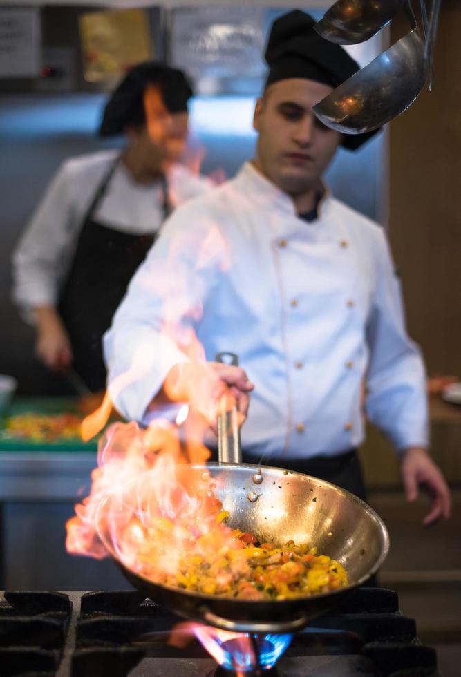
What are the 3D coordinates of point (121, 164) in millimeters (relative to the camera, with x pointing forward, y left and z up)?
(2482, 376, 604)

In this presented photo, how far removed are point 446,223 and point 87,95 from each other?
60.3 inches

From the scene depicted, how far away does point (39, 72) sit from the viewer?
7.70 ft

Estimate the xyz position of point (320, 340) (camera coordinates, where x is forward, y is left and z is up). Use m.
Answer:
(1.60, -0.20, -0.01)

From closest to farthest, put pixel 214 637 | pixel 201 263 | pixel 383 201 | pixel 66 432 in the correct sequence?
pixel 214 637, pixel 201 263, pixel 66 432, pixel 383 201

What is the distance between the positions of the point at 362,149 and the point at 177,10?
2.87 feet

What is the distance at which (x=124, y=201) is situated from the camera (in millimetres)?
2455

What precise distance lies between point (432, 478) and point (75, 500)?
1014 millimetres

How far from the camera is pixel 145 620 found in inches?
39.8

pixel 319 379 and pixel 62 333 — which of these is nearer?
pixel 319 379

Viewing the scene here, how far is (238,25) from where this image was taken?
2.34 m

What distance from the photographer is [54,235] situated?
255 cm

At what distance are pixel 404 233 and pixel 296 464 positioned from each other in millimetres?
1665

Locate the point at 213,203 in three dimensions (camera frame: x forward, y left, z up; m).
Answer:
(1.64, 0.04, 0.31)

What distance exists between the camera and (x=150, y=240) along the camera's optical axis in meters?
1.91

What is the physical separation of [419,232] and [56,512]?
6.00ft

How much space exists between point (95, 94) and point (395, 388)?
139 centimetres

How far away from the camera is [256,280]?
1.58 metres

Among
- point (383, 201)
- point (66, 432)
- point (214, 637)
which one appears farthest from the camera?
point (383, 201)

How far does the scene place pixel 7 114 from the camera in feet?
8.65

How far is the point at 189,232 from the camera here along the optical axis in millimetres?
1570

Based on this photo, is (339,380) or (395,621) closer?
(395,621)

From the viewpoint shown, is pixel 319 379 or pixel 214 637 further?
pixel 319 379
